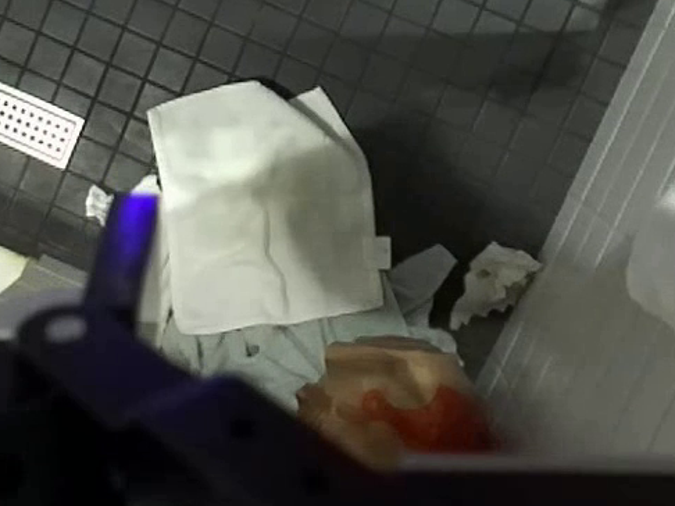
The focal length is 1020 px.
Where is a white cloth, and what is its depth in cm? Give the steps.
Pixel: (267, 213)
Edge pixels: (251, 83), (277, 323)
Span in the image = √((277 − 251)² + (323 − 83)²) = 241 px
Actual span ≈ 30.5 cm
Distance from the camera = focal length × actual span ÷ span in the image = 1020 × 30.5 ÷ 241 = 129.1 cm
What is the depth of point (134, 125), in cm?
134.8
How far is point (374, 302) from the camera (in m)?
1.287
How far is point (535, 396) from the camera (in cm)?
112.1
